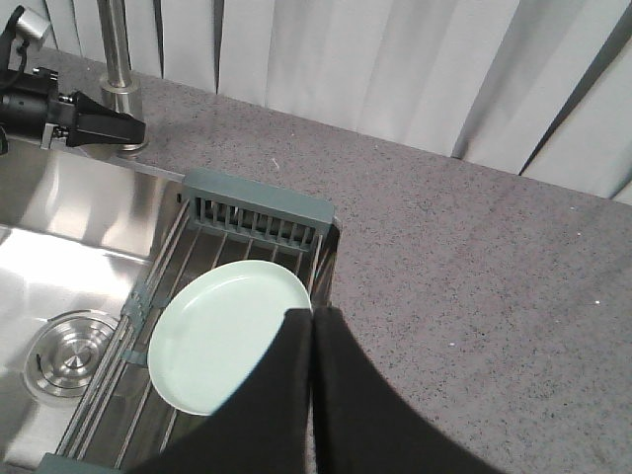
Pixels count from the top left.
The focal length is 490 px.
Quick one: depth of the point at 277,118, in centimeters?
The point at 277,118 has a depth from the camera of 70.9 cm.
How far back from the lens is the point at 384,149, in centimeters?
In camera coordinates, the point at 384,149 has a depth of 71.1 cm.
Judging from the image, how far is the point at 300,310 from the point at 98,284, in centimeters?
The actual distance between the point at 300,310 and the point at 98,284 is close to 67.5 cm.
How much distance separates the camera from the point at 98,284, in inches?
In camera coordinates, the point at 98,284 has a depth of 28.0 in.
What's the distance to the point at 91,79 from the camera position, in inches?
The range from the camera to the point at 91,79 is 26.9 in.
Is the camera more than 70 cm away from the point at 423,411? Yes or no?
No.
